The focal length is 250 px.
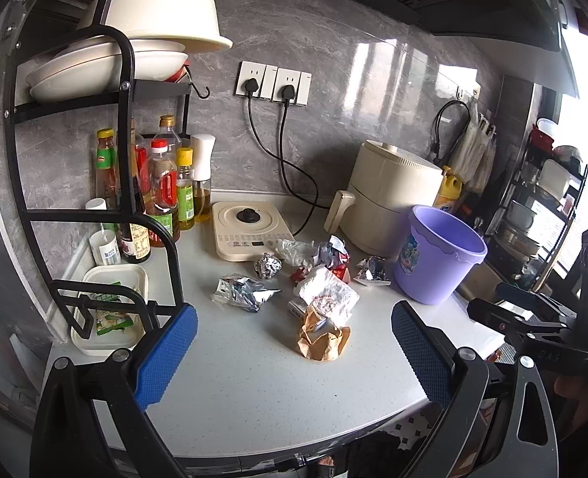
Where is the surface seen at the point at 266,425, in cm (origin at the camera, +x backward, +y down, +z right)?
(-23.4, 22.7, -3.4)

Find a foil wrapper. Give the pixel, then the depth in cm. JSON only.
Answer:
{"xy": [242, 290], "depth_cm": 37.0}

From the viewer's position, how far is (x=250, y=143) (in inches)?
22.76

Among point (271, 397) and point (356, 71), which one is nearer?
point (271, 397)

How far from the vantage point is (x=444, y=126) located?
67.9 centimetres

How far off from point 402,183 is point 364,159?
120mm

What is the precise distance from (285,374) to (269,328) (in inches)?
3.25

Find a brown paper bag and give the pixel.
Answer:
(320, 335)

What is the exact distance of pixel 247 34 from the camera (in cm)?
41.2

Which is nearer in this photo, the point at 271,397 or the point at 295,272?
the point at 271,397

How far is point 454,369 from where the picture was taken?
63 mm

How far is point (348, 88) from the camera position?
0.551 m

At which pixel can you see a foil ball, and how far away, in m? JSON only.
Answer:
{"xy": [268, 265], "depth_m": 0.441}

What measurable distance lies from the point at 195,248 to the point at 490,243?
101.7 cm

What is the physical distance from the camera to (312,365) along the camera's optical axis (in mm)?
323

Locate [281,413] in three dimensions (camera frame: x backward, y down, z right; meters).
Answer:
(-0.251, 0.220, -0.016)

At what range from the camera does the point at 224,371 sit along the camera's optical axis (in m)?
0.287

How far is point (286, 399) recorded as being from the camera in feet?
0.886

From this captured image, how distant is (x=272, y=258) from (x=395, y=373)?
29.7cm

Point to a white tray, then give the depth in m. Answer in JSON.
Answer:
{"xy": [119, 341], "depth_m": 0.252}

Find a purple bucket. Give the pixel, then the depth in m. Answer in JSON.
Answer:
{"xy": [437, 255], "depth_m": 0.401}

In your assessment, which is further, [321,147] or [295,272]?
[321,147]

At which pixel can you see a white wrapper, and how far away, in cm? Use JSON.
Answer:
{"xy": [327, 295], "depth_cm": 39.7}
